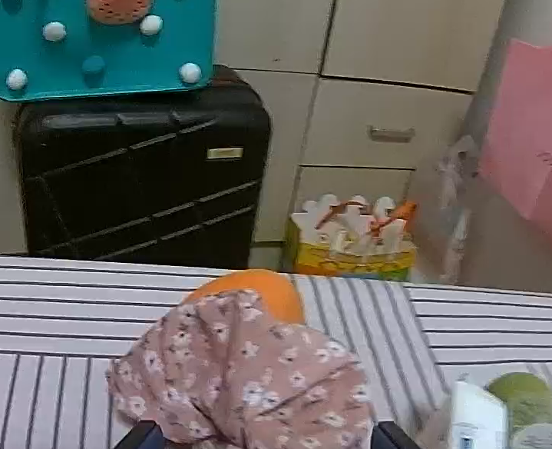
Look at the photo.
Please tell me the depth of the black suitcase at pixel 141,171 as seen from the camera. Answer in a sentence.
The black suitcase at pixel 141,171 has a depth from the camera of 75.3 cm.
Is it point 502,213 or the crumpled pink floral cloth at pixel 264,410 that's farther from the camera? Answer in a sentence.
Between point 502,213 and the crumpled pink floral cloth at pixel 264,410, the more distant from the lens is point 502,213.
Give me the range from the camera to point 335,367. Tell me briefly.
Point 335,367 has a depth from the camera of 16.0 cm.
